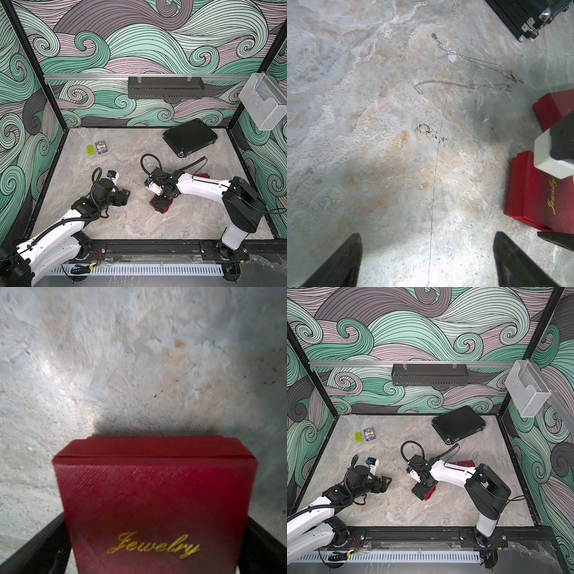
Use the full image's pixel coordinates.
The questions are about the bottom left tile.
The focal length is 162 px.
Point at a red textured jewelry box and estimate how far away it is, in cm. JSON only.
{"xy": [153, 490], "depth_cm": 7.1}
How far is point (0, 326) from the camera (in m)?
0.083
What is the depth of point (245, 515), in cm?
7.4
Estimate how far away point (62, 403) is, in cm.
9.4
